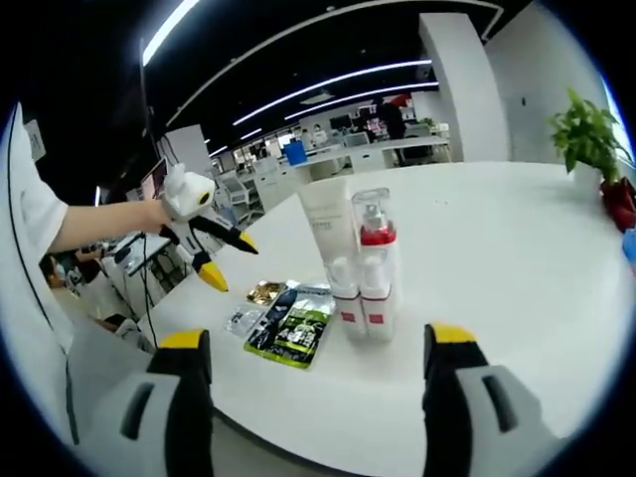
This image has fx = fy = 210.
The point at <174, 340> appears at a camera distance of 7.6 centimeters.
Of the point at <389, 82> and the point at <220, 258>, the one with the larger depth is the point at <389, 82>.
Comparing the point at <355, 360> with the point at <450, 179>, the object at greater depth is the point at <450, 179>.
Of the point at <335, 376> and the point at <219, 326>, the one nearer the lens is the point at <335, 376>.
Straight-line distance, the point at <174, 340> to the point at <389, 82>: 602.9 centimeters.
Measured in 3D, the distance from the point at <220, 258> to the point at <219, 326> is 32.1 centimeters.
